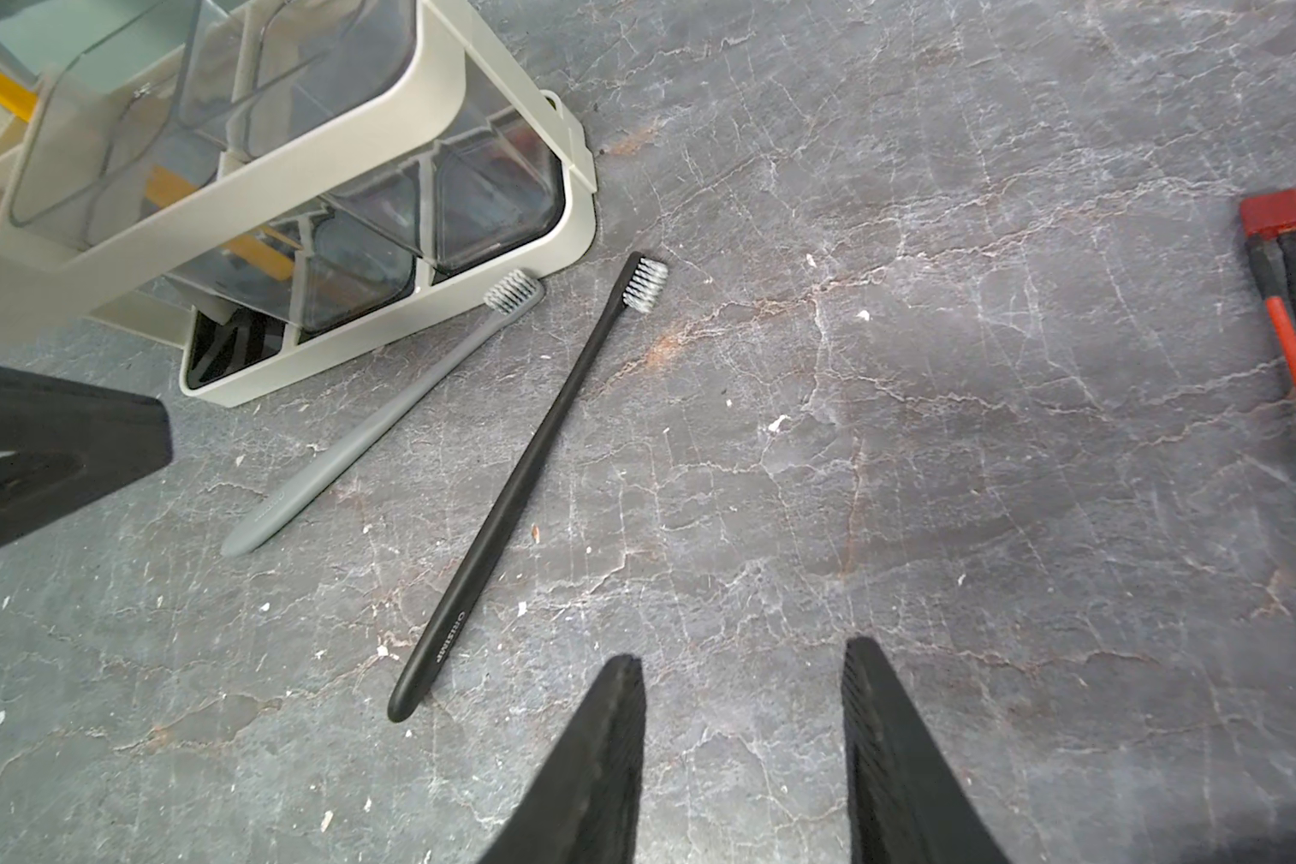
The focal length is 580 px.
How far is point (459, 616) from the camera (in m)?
0.213
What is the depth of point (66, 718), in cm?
26.8
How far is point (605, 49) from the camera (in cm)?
29.3
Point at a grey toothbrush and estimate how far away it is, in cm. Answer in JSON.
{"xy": [515, 294], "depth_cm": 24.6}
